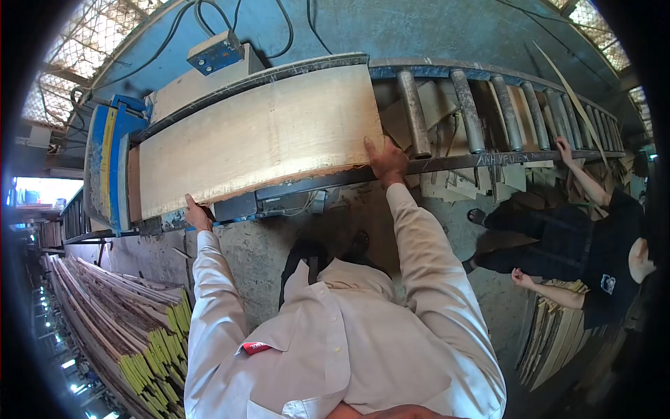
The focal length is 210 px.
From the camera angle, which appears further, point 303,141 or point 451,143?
point 451,143

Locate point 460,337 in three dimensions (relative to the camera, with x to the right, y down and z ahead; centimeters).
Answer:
(17.8, 18.2, 23.2)

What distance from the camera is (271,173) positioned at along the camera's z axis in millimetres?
566

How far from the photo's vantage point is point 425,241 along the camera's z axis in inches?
16.06

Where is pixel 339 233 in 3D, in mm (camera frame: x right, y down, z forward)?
(21, 147, 1436)

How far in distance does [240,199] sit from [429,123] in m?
1.215

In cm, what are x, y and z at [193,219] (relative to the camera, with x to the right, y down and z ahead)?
(-43.7, 2.3, 54.9)

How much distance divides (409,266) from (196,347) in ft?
1.414

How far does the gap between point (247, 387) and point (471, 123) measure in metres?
0.814

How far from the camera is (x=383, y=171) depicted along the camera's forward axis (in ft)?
1.649

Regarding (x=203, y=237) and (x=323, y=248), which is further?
(x=323, y=248)

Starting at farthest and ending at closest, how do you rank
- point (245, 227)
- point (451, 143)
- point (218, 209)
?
1. point (245, 227)
2. point (451, 143)
3. point (218, 209)

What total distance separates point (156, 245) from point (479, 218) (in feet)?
9.632

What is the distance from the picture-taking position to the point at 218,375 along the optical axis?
193 mm

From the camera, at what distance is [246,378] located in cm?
19.1

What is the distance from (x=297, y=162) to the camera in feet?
1.835

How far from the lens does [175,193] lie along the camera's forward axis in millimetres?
588

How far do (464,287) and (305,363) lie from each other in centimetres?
28.6

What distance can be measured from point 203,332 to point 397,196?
1.642ft

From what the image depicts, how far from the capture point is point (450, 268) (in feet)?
1.155

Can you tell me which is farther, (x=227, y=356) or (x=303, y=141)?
(x=303, y=141)

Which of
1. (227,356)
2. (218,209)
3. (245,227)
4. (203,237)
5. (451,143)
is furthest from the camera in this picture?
(245,227)

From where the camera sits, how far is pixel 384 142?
0.531m
